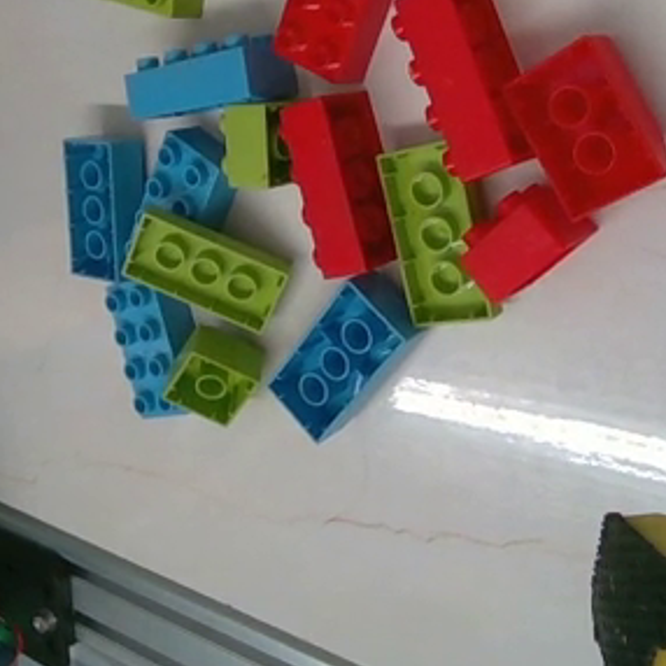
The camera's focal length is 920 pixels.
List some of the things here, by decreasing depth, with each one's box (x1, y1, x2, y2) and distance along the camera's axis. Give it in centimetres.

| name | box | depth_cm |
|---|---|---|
| blue toy brick | [63, 137, 147, 282] | 40.9 |
| blue toy brick | [107, 282, 196, 419] | 40.3 |
| lime green toy brick | [165, 328, 265, 424] | 38.3 |
| lime green toy brick | [123, 207, 291, 333] | 37.9 |
| blue toy brick | [142, 128, 235, 231] | 37.5 |
| blue toy brick | [270, 275, 419, 442] | 34.7 |
| lime green toy brick | [221, 102, 291, 189] | 33.9 |
| blue toy brick | [126, 35, 298, 119] | 33.6 |
| lime green toy brick | [377, 142, 498, 326] | 32.6 |
| red toy brick | [282, 91, 396, 277] | 31.9 |
| red toy brick | [461, 184, 596, 303] | 28.0 |

